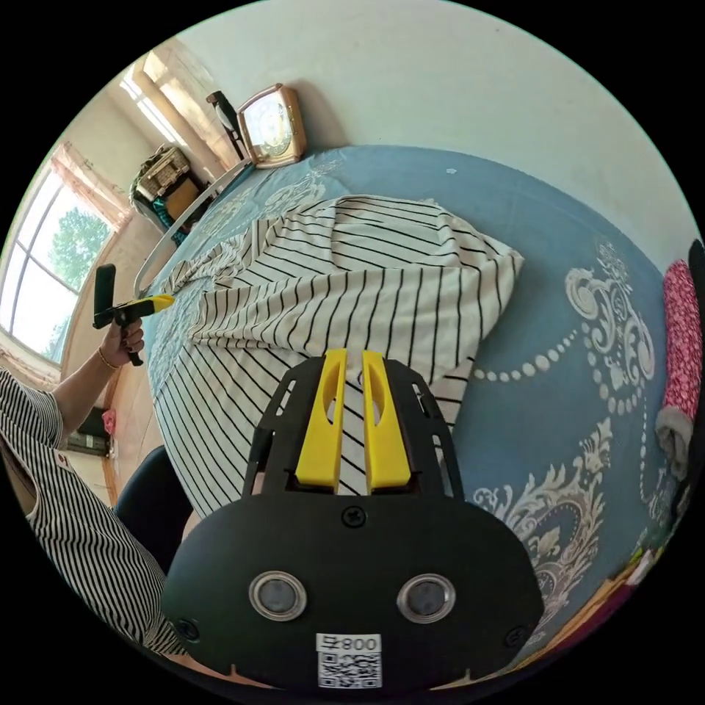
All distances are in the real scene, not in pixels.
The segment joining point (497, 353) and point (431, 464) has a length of 208 mm.
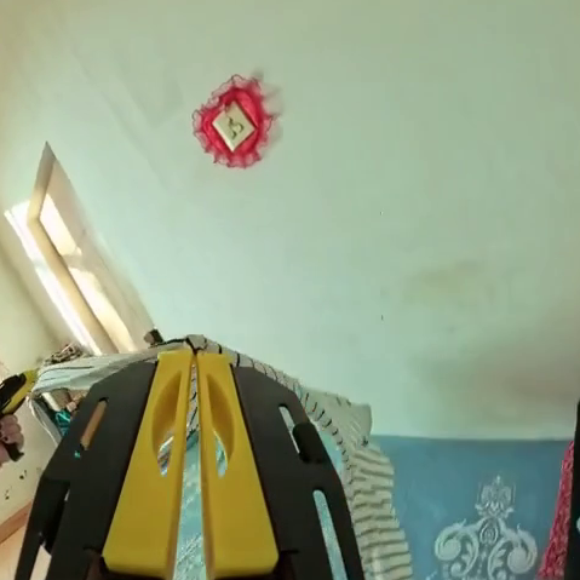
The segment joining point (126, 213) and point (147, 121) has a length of 470 mm.
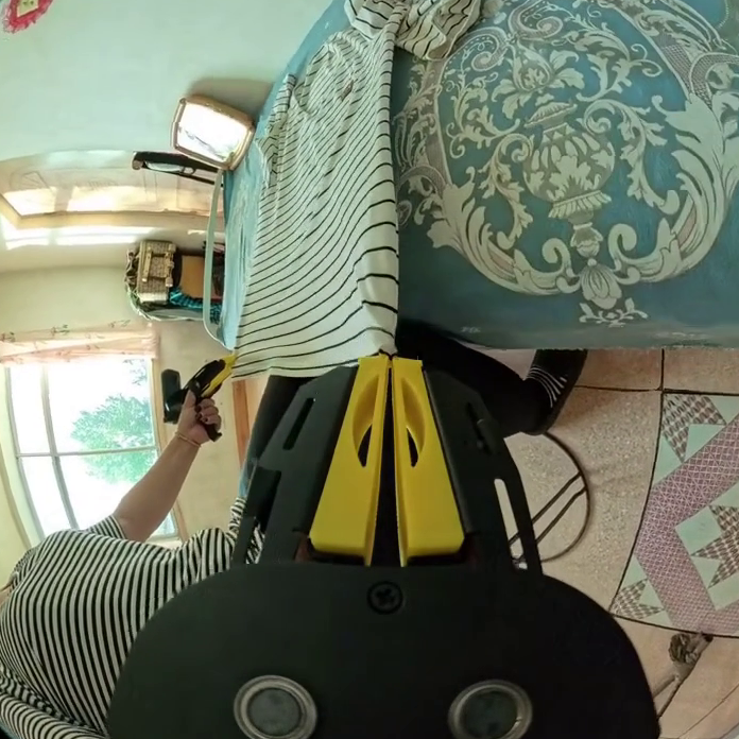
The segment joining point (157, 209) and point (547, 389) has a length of 2778 mm.
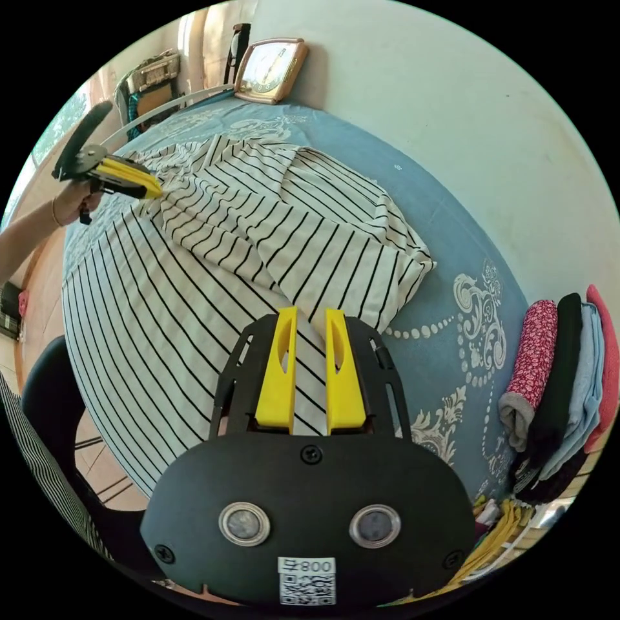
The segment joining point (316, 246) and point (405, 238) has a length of 165 mm.
